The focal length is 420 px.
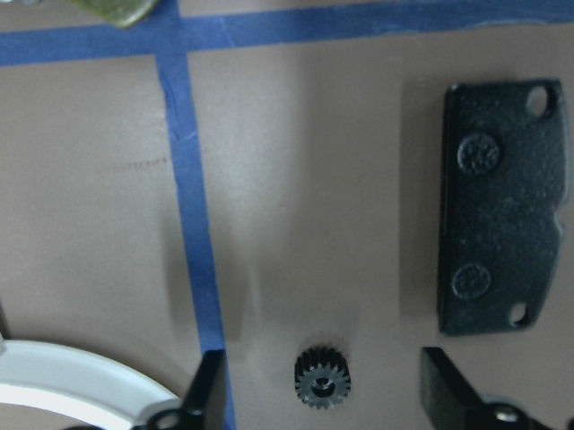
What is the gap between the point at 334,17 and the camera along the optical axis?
0.130 m

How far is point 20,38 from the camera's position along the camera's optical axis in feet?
0.426

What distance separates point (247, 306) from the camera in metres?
0.160

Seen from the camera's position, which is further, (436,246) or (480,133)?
(436,246)

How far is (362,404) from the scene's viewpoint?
175mm

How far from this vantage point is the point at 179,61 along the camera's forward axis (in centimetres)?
13.3

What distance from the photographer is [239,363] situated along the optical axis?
16.8 cm

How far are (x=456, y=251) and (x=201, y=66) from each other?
10.5 cm

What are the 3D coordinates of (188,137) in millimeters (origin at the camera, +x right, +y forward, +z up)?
(-34, 140, 27)

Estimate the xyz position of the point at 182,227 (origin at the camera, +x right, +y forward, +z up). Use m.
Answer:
(-0.039, 0.150, -0.004)

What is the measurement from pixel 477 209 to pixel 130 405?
142 millimetres

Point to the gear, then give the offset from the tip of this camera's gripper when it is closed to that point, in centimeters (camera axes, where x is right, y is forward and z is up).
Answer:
(323, 384), offset (0.1, 0.2, -0.8)

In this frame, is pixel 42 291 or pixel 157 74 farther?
pixel 42 291

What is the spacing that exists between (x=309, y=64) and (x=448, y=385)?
0.108 metres

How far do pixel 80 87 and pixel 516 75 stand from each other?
14.2 centimetres

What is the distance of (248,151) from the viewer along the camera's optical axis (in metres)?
0.142

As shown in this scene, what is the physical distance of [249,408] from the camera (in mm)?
175
